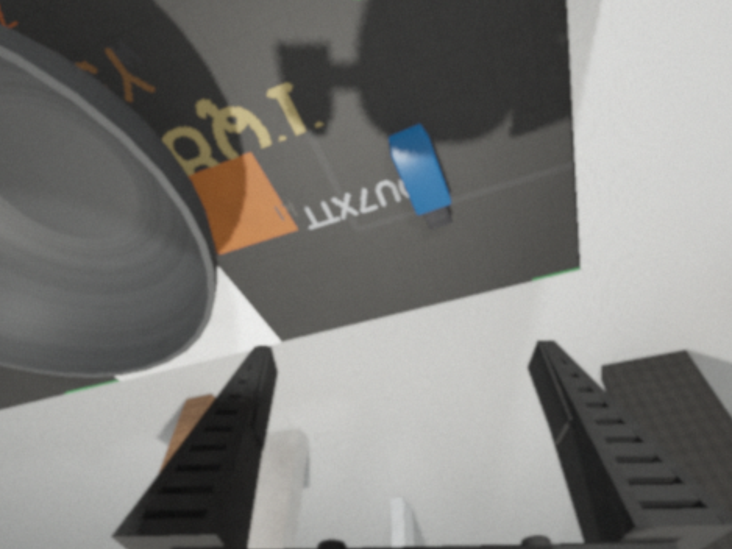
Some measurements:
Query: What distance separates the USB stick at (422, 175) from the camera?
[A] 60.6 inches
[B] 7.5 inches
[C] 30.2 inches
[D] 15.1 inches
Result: B
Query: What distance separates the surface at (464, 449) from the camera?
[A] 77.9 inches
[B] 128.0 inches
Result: A
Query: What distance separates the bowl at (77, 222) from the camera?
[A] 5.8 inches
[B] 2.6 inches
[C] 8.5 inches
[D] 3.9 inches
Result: C
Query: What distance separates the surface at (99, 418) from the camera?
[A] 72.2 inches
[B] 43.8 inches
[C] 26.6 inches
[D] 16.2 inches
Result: A
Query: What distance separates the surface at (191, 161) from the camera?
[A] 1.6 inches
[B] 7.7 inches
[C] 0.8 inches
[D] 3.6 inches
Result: B
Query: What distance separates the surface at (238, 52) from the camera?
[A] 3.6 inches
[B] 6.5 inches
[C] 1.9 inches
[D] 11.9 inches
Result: B
